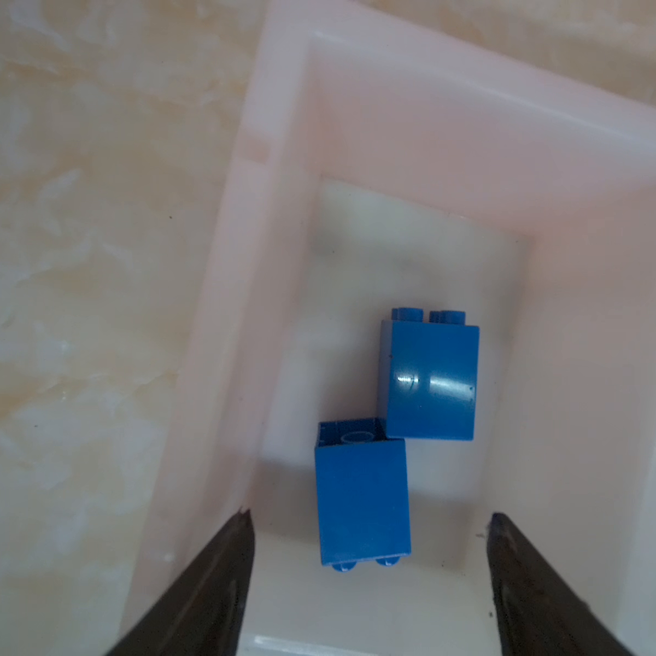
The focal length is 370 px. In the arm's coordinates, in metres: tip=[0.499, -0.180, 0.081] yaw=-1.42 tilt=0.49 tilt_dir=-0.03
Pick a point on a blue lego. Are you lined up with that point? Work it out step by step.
Blue lego: pixel (361, 461)
Going straight down, the gripper lands at: (358, 477)
Offset right in the picture: about 0.002 m
Offset up in the picture: about 0.006 m
Picture right, in the arm's axes = (cos(yaw), sin(yaw)) = (cos(-1.42), sin(-1.42)) = (0.150, -0.989)
Picture up, in the arm's axes = (-sin(yaw), cos(yaw)) = (0.989, 0.150)
Move = offset right * picture right + offset up * picture up = 0.002 * (0.150, -0.989) + 0.006 * (0.989, 0.150) = (0.006, -0.001) m
Goal = tip + move = (0.499, -0.180) + (0.006, -0.001) = (0.505, -0.181) m
Distance to move = sqrt(0.006^2 + (-0.001)^2) = 0.006 m
Lined up (within 0.02 m)? 0.006 < 0.02, so yes
